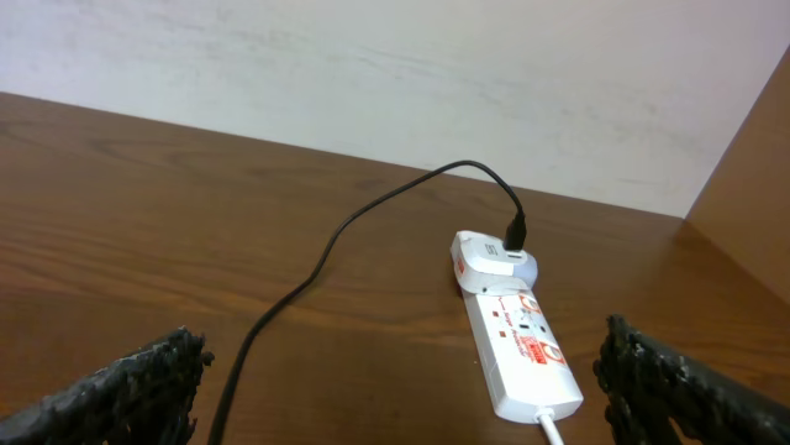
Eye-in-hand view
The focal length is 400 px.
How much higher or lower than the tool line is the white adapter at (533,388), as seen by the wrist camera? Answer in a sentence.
That's 14.4 cm down, gripper frame.
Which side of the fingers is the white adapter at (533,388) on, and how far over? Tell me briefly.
9.6 cm right, approximately.
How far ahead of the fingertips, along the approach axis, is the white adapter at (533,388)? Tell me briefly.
Roughly 12.7 cm.
